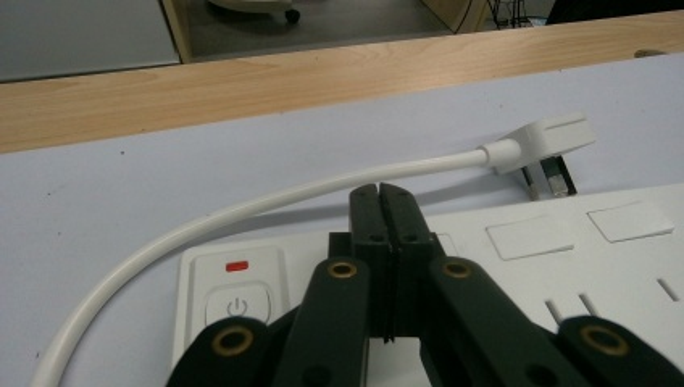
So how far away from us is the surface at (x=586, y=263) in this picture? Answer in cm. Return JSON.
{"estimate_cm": 12.2}
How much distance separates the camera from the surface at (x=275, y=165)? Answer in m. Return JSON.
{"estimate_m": 0.176}
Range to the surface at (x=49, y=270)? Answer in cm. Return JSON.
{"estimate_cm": 13.4}
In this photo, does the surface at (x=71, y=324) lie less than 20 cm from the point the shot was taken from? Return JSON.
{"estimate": true}
